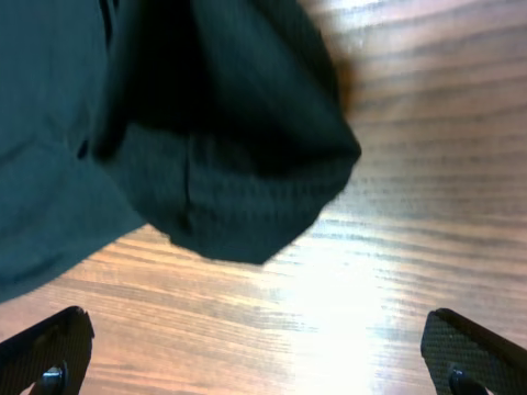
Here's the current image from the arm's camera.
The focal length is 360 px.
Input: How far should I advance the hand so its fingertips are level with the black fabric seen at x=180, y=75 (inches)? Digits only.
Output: 4.6
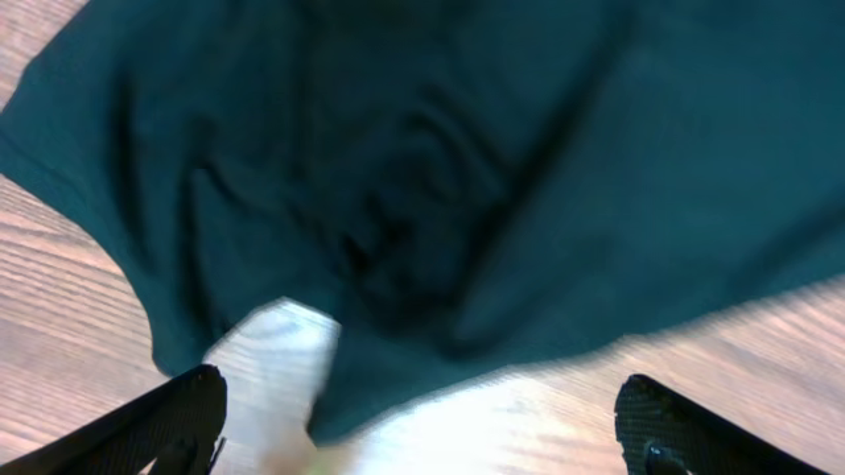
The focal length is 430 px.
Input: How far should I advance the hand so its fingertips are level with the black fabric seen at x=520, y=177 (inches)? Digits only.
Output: 4.4
